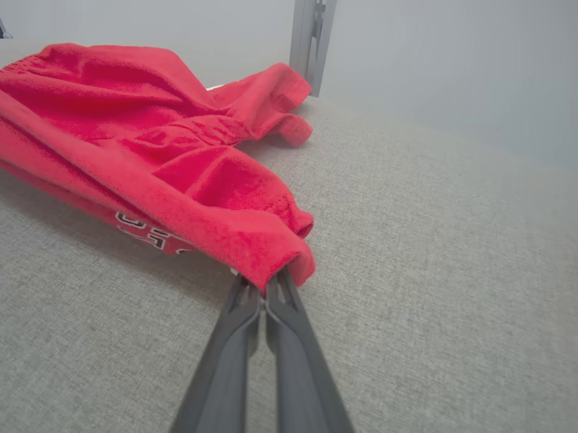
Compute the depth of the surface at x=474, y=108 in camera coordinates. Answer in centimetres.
55.0 centimeters
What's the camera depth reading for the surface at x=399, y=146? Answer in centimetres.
27.3 centimeters
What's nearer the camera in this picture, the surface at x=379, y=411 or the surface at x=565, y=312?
the surface at x=379, y=411
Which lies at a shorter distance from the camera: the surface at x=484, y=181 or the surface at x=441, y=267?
the surface at x=441, y=267
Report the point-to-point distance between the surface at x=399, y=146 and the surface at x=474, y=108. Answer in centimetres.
37.5 centimeters
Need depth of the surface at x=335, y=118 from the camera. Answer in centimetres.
30.5 centimeters
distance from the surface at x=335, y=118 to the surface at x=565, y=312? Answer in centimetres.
22.9 centimeters
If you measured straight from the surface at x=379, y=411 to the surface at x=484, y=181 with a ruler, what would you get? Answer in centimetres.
19.9 centimeters
